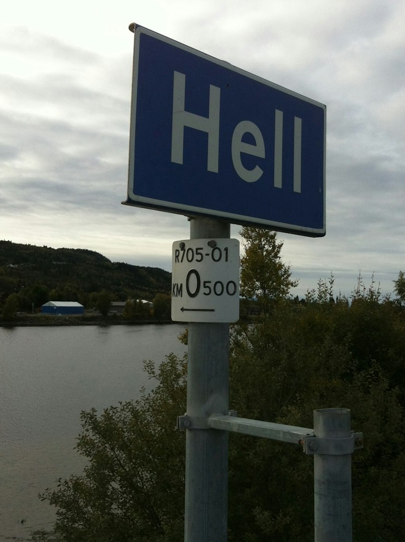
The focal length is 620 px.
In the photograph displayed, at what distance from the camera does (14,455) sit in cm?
2944

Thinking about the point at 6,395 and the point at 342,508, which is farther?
the point at 6,395

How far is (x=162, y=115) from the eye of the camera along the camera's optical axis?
2.15m

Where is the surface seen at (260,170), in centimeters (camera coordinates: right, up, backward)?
(23, 40, -242)

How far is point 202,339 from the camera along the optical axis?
2.28 meters

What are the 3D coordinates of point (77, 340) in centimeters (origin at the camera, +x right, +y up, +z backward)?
(-1584, -874, -7963)

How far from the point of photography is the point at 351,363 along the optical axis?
1576 centimetres

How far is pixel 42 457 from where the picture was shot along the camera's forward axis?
28.6 m

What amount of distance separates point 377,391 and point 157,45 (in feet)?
37.7

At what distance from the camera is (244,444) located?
10.3 metres

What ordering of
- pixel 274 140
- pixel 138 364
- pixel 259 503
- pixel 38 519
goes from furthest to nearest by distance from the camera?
pixel 138 364 → pixel 38 519 → pixel 259 503 → pixel 274 140

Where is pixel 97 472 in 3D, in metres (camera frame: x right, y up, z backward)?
(-1.94, -3.71, -11.74)

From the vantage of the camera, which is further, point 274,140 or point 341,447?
point 274,140

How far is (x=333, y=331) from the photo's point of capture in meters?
17.1

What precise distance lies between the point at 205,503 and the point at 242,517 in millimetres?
8823

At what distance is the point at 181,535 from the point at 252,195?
341 inches

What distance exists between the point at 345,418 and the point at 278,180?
1064 millimetres

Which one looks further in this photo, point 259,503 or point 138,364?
point 138,364

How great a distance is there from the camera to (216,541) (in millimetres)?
2248

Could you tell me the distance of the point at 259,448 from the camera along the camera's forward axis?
9.57 m

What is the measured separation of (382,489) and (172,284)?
1061 cm

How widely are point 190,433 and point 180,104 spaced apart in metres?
1.19

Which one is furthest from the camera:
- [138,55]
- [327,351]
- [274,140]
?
[327,351]
